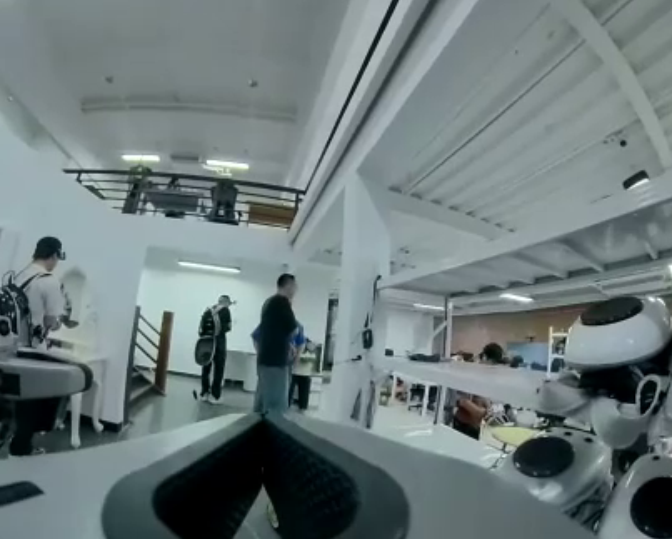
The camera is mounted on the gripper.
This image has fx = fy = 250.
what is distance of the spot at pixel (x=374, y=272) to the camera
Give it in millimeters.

The camera is 1552 millimeters from the spot at pixel (x=374, y=272).

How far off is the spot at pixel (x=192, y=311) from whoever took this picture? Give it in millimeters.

Close to 4129 millimeters.

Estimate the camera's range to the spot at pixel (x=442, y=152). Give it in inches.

The spot at pixel (x=442, y=152) sits about 73.3 inches away.

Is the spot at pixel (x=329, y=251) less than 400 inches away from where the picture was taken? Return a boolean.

true

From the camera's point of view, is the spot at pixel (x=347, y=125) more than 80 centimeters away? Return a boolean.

true

